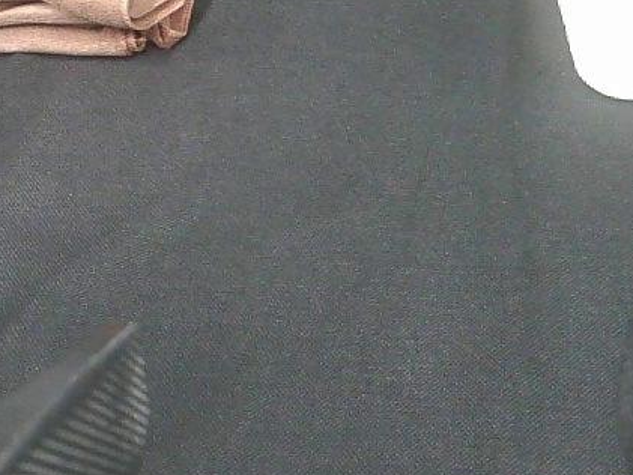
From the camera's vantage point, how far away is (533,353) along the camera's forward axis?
0.371 m

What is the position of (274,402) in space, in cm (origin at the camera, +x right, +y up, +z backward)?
(-2.0, -7.8, -37.1)

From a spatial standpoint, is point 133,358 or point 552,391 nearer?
point 133,358

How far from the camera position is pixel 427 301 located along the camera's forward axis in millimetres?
393

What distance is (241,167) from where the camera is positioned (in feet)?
1.486

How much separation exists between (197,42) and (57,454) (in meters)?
0.453

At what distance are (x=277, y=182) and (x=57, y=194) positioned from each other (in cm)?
12.6

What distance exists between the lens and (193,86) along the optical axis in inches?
19.45

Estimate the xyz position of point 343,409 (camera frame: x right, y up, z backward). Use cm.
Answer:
(1.3, -8.1, -36.6)

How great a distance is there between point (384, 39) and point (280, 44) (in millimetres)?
71

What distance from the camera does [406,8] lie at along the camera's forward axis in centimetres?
52.3

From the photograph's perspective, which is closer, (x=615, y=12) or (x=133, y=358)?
(x=133, y=358)

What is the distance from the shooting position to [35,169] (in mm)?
463

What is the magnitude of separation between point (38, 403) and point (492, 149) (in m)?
0.384

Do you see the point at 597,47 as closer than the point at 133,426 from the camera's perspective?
No

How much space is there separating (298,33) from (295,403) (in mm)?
264

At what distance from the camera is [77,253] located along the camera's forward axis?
42.7cm

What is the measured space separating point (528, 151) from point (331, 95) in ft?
0.428

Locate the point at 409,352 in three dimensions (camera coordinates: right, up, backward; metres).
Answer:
(0.047, -0.057, -0.378)

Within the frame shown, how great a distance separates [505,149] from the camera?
17.49 inches

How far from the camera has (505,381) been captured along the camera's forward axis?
366 mm
